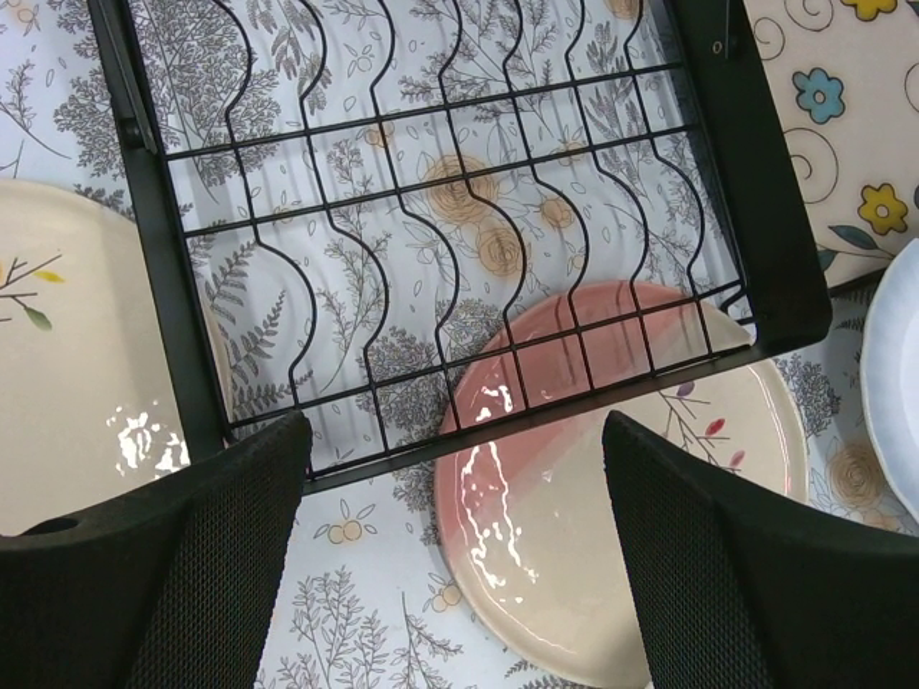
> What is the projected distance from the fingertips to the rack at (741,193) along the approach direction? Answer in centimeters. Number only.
17.0
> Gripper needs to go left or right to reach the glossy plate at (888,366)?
right
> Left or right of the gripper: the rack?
right
